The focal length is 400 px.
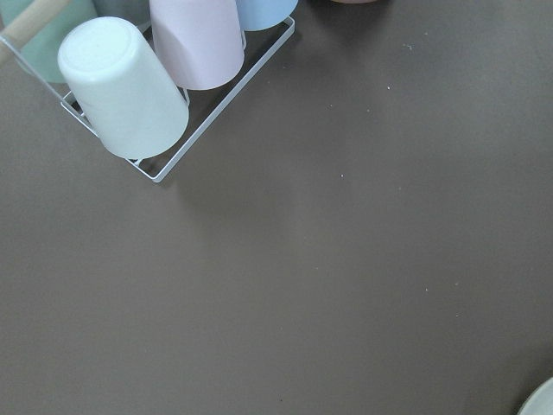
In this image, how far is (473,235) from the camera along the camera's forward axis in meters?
0.397

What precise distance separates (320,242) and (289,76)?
0.180 metres

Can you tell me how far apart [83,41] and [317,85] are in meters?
0.239

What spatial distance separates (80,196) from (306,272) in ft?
0.774

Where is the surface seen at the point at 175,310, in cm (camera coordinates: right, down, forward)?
(-9.5, 9.5, 37.9)

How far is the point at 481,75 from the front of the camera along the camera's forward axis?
1.416 feet

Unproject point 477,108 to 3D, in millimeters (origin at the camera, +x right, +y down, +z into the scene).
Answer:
(212, -107, 424)

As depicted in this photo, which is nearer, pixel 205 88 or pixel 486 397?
pixel 205 88

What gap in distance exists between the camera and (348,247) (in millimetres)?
393

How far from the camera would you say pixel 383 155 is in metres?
0.413

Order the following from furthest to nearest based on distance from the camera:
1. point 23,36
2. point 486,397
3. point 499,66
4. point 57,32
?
point 499,66 > point 486,397 > point 57,32 > point 23,36

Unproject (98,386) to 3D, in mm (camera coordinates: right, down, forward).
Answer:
(-163, 161, 365)

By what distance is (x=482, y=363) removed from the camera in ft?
1.222

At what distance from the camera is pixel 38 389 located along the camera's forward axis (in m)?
0.364

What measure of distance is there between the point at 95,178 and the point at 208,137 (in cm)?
12.1

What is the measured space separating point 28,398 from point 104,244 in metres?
0.152

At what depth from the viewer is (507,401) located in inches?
14.41

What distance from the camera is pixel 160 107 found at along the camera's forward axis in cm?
29.3

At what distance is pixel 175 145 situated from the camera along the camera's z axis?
411 millimetres

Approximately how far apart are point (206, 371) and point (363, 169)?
0.809 ft

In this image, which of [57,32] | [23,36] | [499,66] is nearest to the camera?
[23,36]

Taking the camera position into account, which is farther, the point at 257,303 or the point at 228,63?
the point at 257,303

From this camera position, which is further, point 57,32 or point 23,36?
point 57,32
